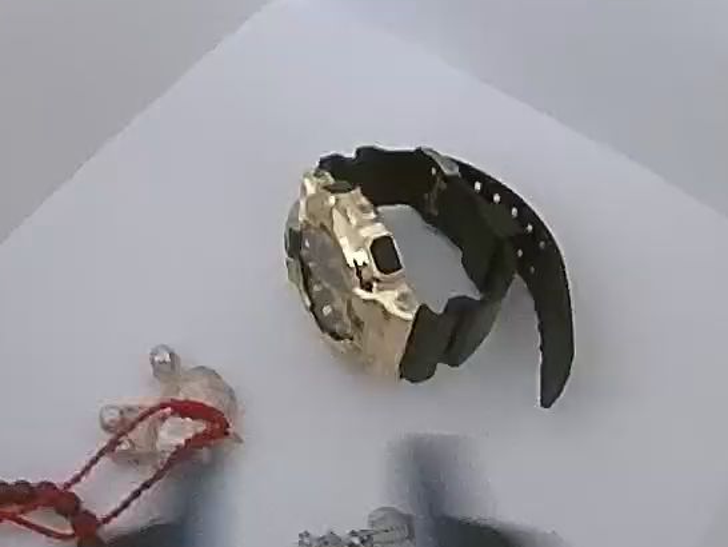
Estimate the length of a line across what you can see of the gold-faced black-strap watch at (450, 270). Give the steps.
Real span: about 7.9 cm
Edges: (285, 241), (568, 292)
Span in the image = sqrt((568 - 285)^2 + (292 - 241)^2) = 288 px
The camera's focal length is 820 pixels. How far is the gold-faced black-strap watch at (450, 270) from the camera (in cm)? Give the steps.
Distance = focal length * real span / span in the image = 820 * 7.9 / 288 = 22.5 cm
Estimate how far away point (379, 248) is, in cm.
20.0
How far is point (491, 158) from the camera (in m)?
0.26
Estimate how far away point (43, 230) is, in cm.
27.2
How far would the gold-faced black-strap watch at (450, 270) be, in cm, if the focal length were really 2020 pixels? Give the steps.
Distance = focal length * real span / span in the image = 2020 * 7.9 / 288 = 55.4 cm
